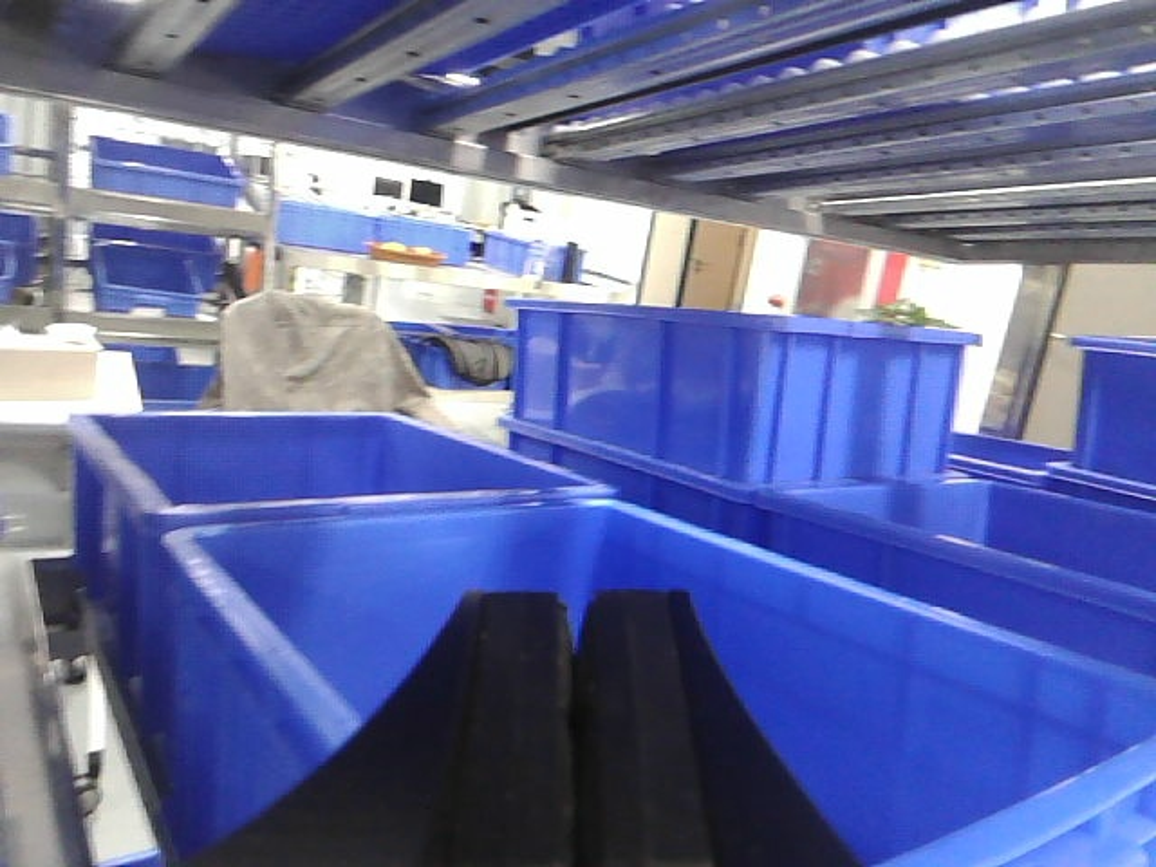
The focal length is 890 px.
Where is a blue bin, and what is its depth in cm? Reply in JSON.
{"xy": [745, 398], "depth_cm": 79.0}
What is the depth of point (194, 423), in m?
0.890
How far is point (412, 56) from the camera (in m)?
0.685
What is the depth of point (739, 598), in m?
0.537
